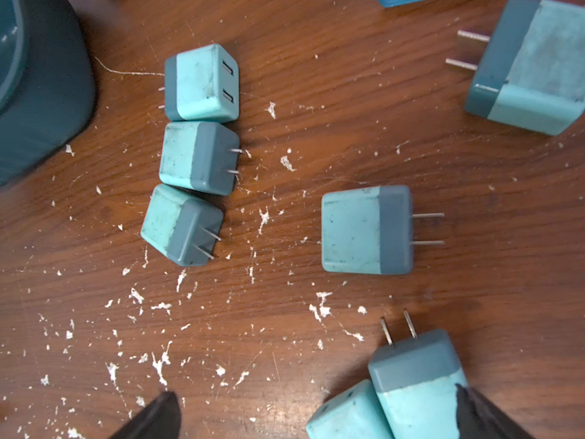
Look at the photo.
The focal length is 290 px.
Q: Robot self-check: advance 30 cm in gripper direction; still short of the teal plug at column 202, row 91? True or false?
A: False
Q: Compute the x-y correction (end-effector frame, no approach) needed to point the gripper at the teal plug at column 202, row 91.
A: Left 7 cm / up 9 cm
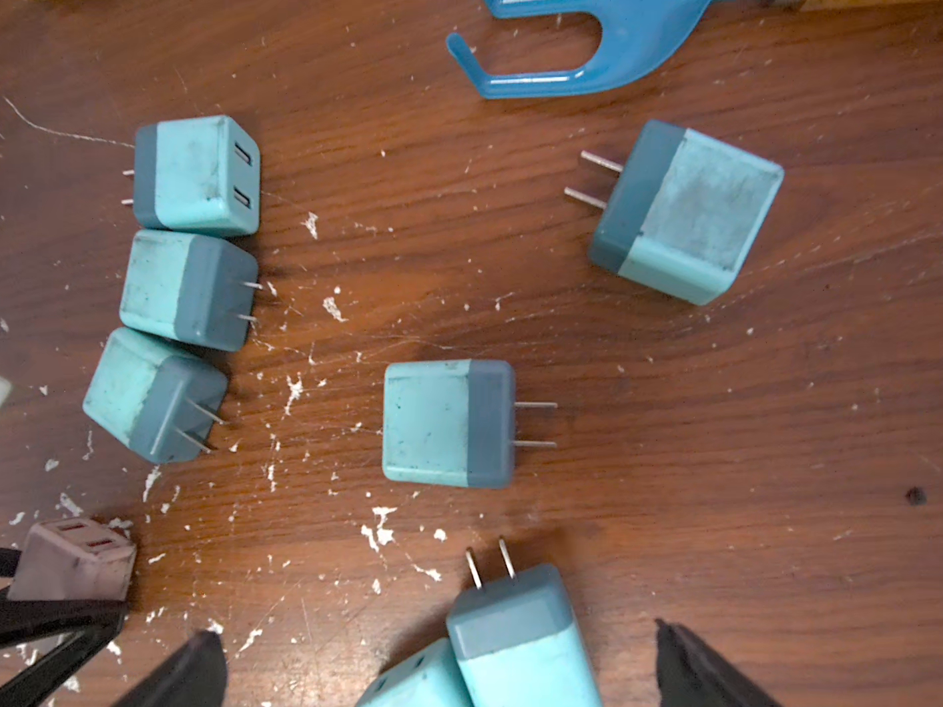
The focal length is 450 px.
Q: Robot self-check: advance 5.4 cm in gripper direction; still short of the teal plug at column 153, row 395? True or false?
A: True
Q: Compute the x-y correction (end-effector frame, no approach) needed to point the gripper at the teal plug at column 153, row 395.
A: Left 11 cm / up 1 cm
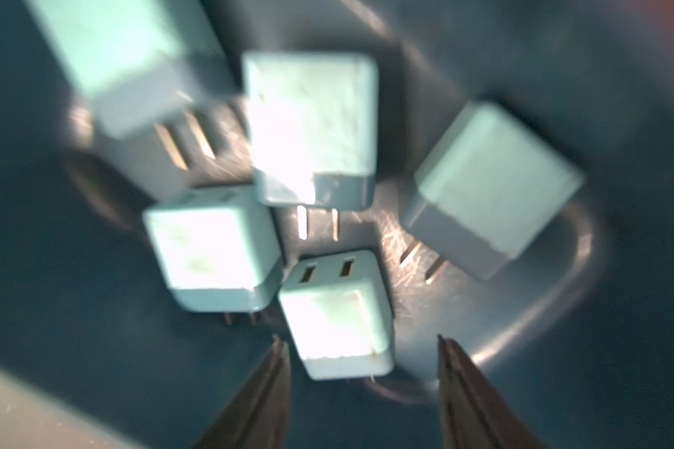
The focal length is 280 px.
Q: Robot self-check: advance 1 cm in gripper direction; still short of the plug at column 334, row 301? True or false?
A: True
